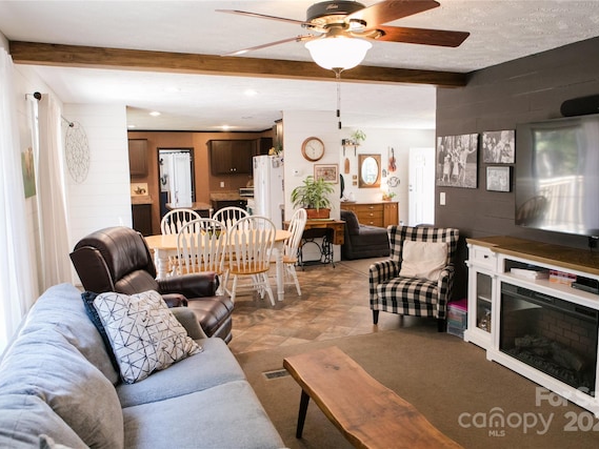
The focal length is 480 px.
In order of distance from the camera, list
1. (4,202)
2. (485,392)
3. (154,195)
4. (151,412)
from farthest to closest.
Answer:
(154,195)
(485,392)
(4,202)
(151,412)

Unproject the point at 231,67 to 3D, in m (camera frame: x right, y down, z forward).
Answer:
(-0.51, -1.18, 3.64)

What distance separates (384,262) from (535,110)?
185cm

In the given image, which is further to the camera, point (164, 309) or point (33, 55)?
point (33, 55)

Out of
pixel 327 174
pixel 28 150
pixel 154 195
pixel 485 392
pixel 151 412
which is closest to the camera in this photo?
pixel 151 412

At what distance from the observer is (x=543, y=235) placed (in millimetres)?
3671

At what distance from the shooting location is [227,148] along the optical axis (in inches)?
400

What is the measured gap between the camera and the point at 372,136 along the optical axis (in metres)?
9.93

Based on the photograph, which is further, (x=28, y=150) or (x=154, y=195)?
(x=154, y=195)

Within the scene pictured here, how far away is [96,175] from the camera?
6373mm

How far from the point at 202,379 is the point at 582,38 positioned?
3.21 meters

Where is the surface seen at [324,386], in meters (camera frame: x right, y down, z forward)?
(0.12, 0.80, 2.38)

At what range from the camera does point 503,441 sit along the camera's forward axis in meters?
2.62

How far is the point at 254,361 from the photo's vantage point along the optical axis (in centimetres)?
376

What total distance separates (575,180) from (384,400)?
209 centimetres

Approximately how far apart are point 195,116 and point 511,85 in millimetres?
5000

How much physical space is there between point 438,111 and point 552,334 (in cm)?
250

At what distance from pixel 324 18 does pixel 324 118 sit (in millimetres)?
5304

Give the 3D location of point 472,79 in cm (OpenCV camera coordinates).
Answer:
(156, -132, 436)

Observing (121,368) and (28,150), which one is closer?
(121,368)

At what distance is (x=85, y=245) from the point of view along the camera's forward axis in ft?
10.3

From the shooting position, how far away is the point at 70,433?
1.38 metres

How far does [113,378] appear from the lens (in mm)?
2343
